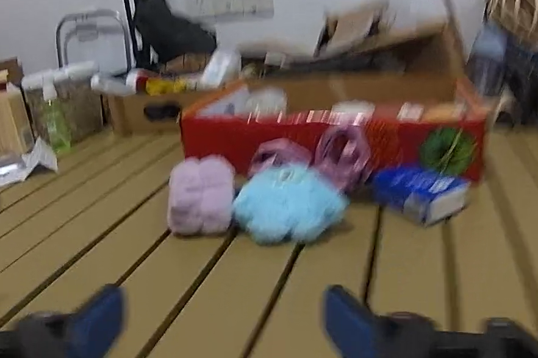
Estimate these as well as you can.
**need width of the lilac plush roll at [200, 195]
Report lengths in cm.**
I'd estimate 5.7 centimetres.

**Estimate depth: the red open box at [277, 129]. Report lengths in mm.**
Maybe 451 millimetres.

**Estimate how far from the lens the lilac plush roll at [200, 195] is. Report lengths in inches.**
Around 15.0 inches.

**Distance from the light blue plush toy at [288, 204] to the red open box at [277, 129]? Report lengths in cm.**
Just about 12.0 centimetres.

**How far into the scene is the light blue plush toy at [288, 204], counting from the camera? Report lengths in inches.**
Close to 13.9 inches.

